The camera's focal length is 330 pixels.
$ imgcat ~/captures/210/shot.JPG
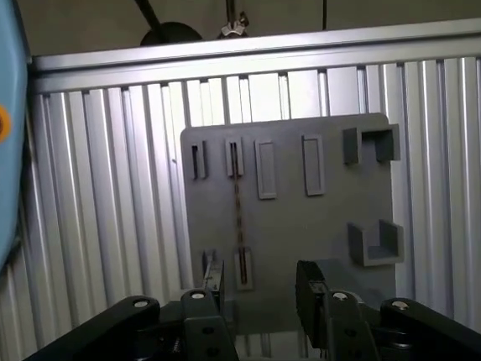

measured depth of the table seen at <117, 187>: 33.5 centimetres
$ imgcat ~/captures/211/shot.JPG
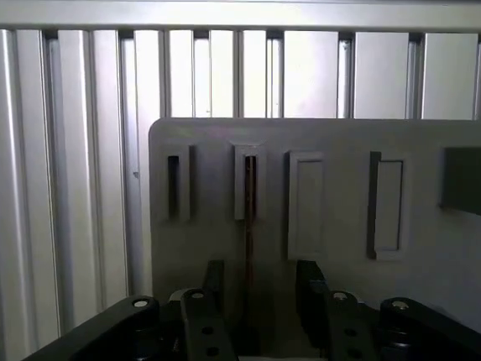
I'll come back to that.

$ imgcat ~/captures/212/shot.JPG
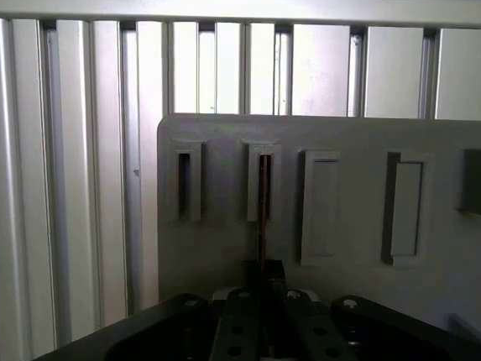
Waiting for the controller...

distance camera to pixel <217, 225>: 16.9 centimetres
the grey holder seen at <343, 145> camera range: 16.8 centimetres
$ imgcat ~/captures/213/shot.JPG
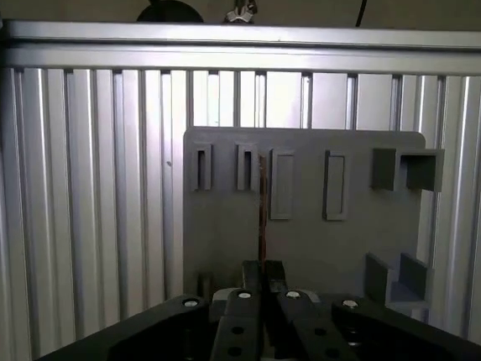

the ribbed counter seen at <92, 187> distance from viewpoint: 27.9 centimetres
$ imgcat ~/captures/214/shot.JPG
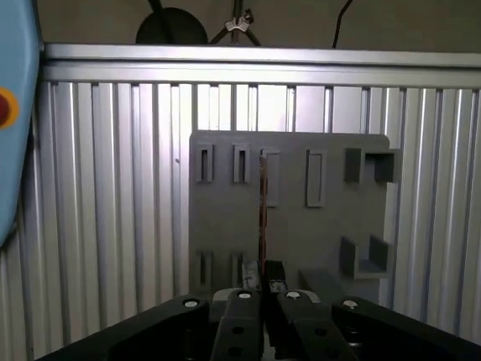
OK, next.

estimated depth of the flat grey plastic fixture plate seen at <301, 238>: 34.9 centimetres
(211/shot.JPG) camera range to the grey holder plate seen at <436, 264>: 18.7 centimetres
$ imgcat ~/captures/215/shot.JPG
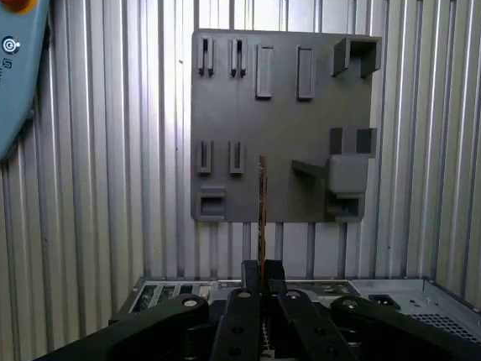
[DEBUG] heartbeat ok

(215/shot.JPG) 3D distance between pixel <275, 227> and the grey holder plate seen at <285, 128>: 11.9 centimetres
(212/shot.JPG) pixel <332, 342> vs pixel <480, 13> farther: pixel <480, 13>
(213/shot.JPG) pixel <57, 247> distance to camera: 28.2 centimetres
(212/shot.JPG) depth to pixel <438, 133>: 17.2 centimetres
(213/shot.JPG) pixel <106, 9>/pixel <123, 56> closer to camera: pixel <123, 56>
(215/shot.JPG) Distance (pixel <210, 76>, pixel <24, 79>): 18.9 centimetres
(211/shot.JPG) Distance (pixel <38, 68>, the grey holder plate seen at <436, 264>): 24.2 centimetres
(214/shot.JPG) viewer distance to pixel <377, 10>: 117.4 centimetres
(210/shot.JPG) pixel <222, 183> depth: 32.7 centimetres
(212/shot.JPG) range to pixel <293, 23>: 17.2 centimetres
